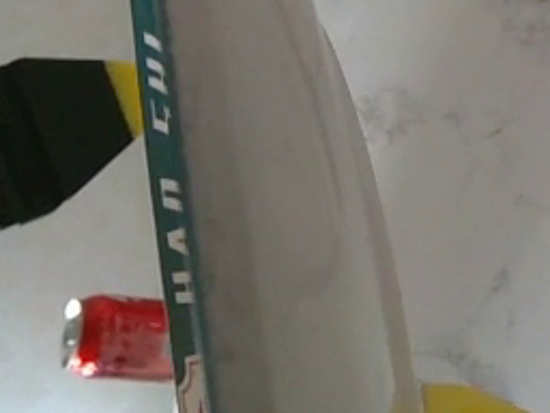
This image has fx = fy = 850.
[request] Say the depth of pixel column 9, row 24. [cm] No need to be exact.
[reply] About 81 cm.
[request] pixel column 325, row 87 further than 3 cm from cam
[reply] Yes.
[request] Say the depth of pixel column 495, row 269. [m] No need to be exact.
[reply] About 0.39 m.
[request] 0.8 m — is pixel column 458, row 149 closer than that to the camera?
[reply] Yes.
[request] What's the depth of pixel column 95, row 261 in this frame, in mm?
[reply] About 849 mm.
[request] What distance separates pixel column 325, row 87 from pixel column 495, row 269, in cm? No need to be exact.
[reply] About 32 cm.
